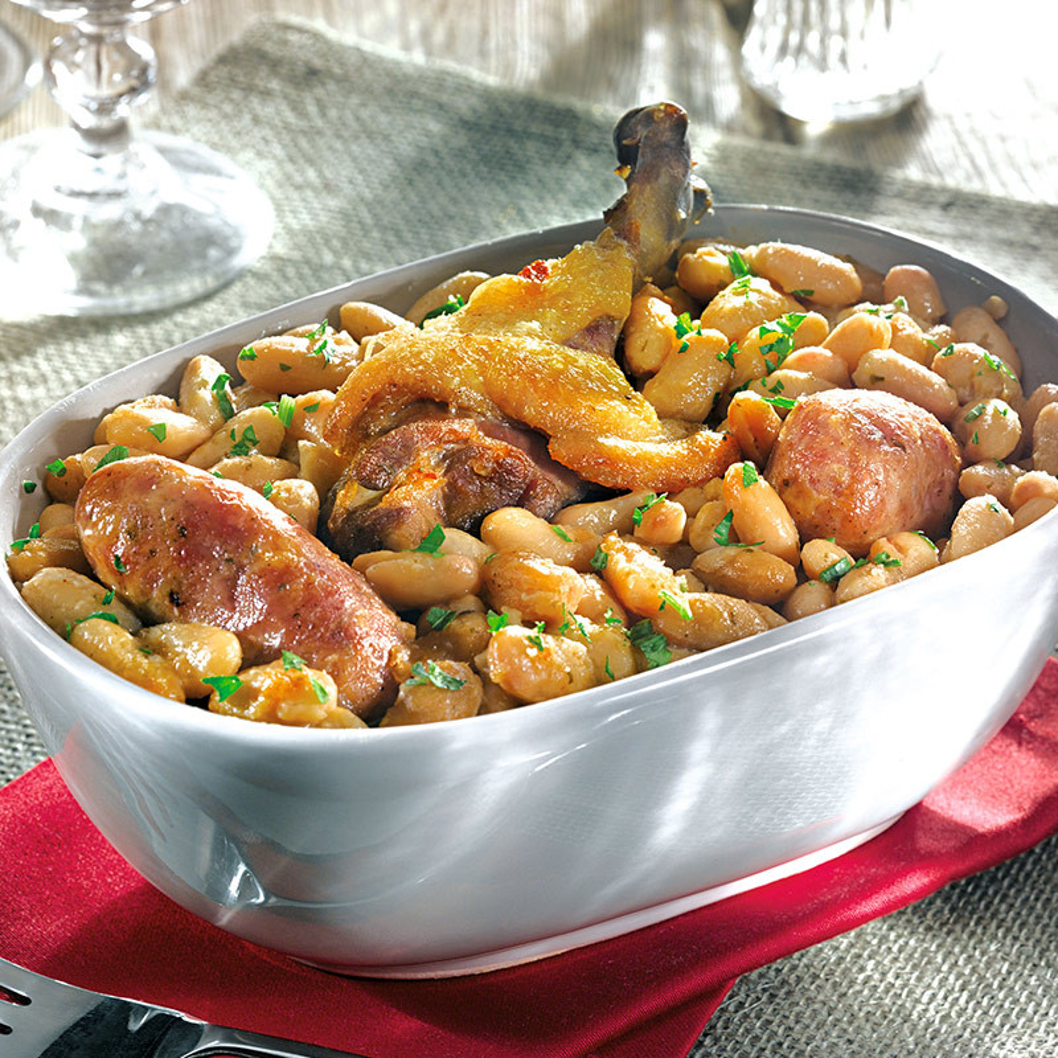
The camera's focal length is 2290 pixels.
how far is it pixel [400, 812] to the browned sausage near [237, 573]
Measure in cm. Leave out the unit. 7.3
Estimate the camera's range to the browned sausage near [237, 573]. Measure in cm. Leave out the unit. 52.5
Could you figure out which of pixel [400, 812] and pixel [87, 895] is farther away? pixel [87, 895]
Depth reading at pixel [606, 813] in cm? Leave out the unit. 51.3
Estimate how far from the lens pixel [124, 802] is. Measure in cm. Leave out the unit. 51.6
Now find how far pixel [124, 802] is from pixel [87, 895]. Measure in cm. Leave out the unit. 7.8
